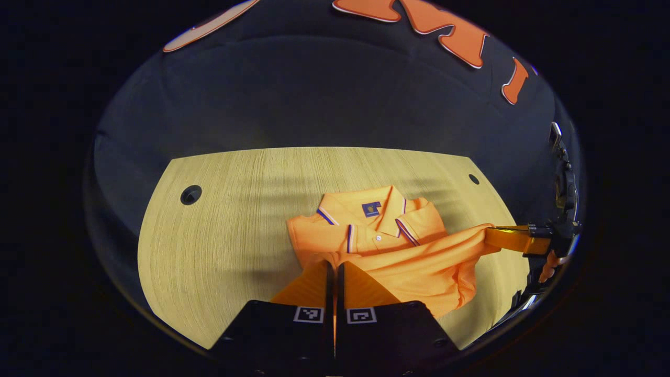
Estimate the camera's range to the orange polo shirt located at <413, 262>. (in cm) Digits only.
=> 20.4
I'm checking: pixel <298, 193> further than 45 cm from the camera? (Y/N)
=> N.
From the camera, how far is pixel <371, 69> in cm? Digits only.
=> 22.7
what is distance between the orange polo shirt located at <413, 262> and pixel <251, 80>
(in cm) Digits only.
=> 43.1
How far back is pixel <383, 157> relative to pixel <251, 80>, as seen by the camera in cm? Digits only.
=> 22.5
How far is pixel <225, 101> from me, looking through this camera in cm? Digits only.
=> 22.7
